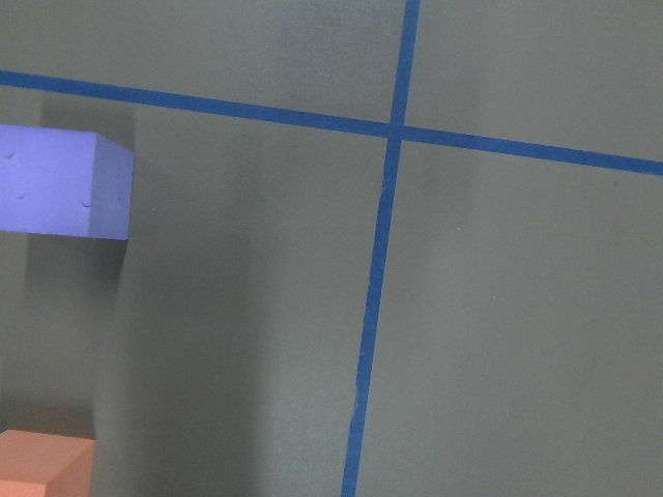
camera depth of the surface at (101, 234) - 29 cm
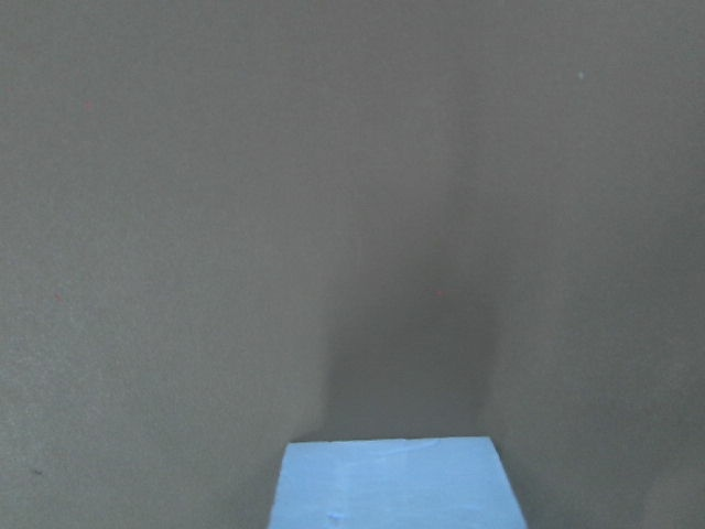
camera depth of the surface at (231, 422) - 15 cm
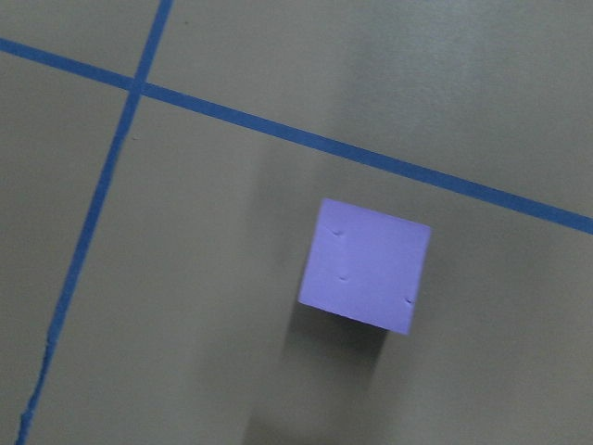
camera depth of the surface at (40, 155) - 33 cm
